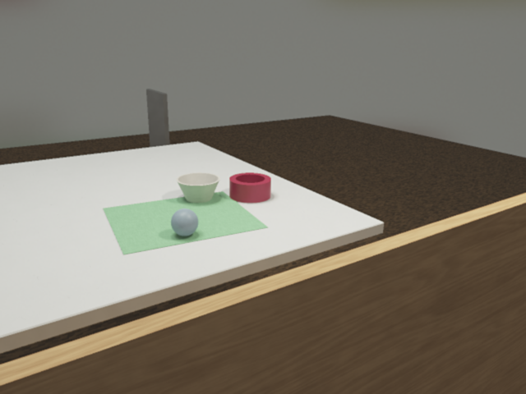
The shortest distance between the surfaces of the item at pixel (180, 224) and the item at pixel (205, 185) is 141 millimeters.
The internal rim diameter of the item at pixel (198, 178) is 100 millimeters.
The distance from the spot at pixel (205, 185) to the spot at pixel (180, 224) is 203 millimeters.
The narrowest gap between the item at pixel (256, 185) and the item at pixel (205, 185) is 24 millimeters.
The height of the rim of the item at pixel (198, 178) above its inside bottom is 50 millimeters.
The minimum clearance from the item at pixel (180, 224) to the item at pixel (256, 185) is 197 millimeters.
